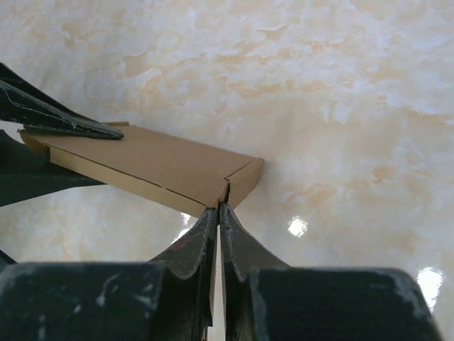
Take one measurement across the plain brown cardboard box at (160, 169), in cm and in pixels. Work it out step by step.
Physical size ≈ 14.4 cm
Endpoints: (20, 131), (248, 193)
Apparent size = sqrt((248 - 20)^2 + (193 - 131)^2) = 236 px
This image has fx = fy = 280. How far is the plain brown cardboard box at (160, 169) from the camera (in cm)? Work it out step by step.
Depth = focal length * physical size / apparent size = 280 * 14.4 / 236 = 17.1 cm
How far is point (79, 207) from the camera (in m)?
0.281
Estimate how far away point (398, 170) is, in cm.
19.7
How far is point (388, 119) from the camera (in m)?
0.207
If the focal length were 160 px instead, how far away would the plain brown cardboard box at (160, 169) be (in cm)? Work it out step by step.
Depth = focal length * physical size / apparent size = 160 * 14.4 / 236 = 9.8 cm
